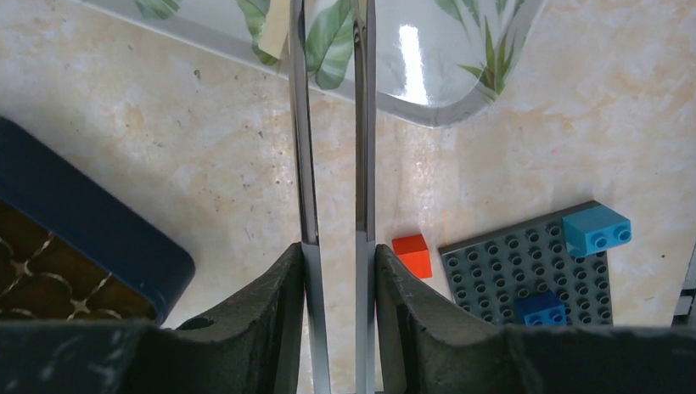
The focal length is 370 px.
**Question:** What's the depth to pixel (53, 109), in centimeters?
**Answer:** 25.4 cm.

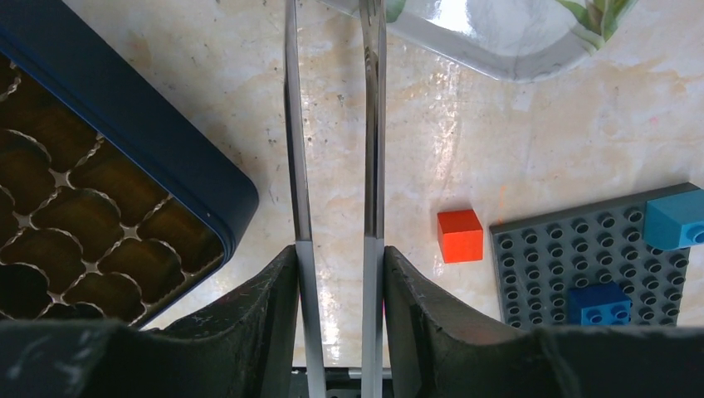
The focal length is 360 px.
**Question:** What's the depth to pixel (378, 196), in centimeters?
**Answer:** 13.8 cm.

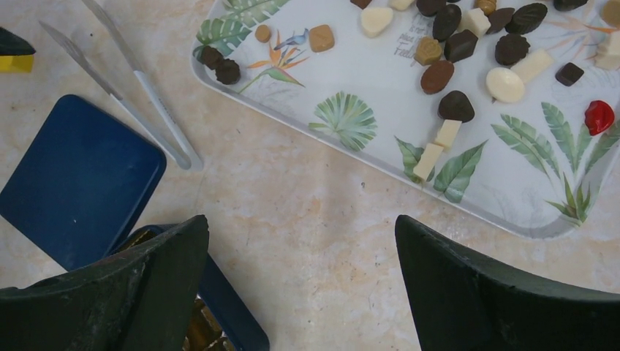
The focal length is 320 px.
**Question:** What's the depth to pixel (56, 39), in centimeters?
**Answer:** 43.2 cm.

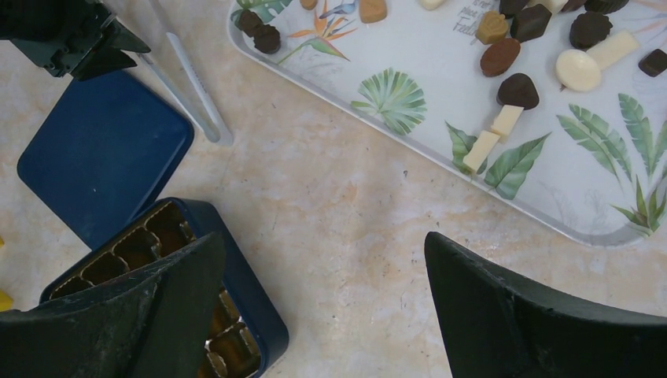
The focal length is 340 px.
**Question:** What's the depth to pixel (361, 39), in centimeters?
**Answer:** 34.7 cm.

